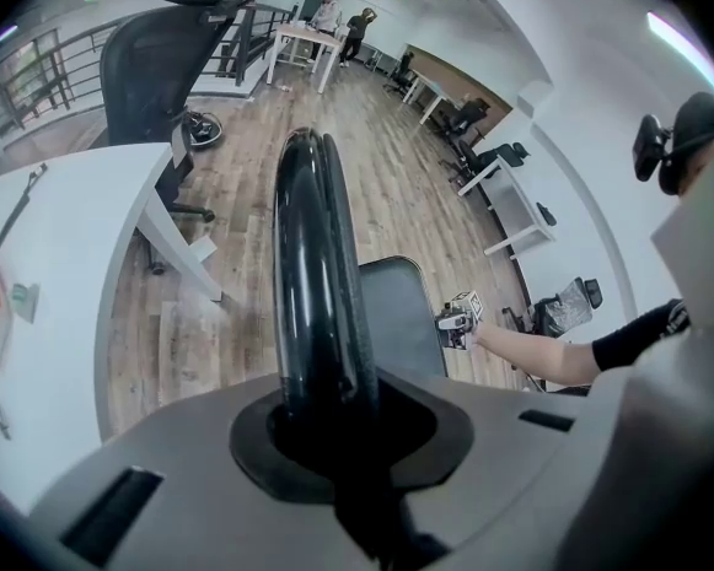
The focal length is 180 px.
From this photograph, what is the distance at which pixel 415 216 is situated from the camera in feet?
5.294

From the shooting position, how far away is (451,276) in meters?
1.566

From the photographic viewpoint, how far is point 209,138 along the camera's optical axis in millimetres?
869

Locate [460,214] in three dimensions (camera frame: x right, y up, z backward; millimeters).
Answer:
(1300, 871, -2064)

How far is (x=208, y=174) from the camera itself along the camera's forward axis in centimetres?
86.5

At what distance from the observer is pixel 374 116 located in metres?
2.093

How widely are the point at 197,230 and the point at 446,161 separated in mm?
3329

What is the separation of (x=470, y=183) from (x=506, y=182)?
3.485 feet

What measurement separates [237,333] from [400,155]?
2.412 meters

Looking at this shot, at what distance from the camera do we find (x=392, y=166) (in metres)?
1.752

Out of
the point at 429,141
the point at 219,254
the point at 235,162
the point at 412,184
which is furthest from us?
the point at 429,141

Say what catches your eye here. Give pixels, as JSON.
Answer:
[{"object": "black office chair", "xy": [155, 50]}]

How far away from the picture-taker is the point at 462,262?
5.675ft

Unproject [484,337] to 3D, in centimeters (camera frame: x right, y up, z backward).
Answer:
(36.9, -15.2, -47.6)

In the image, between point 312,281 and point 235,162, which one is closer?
point 312,281

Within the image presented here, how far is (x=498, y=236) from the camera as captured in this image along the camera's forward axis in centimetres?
247.9

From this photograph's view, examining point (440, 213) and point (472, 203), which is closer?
point (440, 213)

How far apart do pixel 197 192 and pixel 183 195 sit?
0.289 feet
